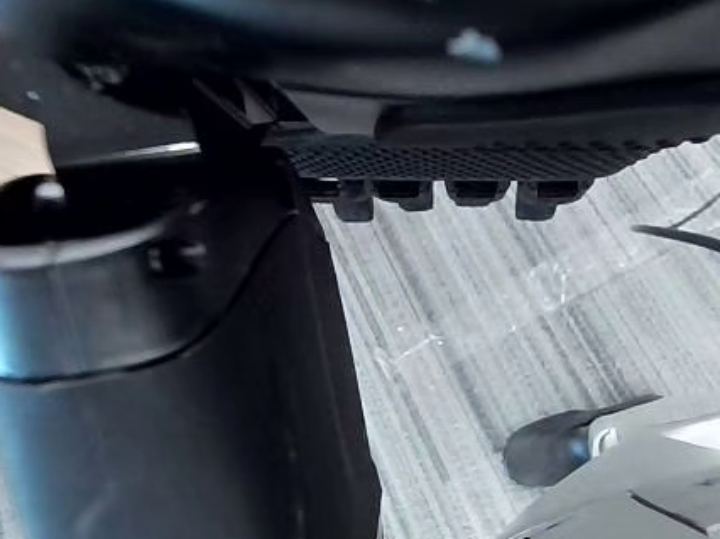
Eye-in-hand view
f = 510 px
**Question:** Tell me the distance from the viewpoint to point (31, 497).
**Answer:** 0.051 metres.

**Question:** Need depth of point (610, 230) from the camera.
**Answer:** 0.617 metres.

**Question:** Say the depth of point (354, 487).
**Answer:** 0.069 metres.

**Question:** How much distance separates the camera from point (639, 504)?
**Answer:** 0.098 metres.

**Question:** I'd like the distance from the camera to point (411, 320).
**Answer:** 0.661 metres.

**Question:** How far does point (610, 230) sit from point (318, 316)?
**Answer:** 0.638 metres.

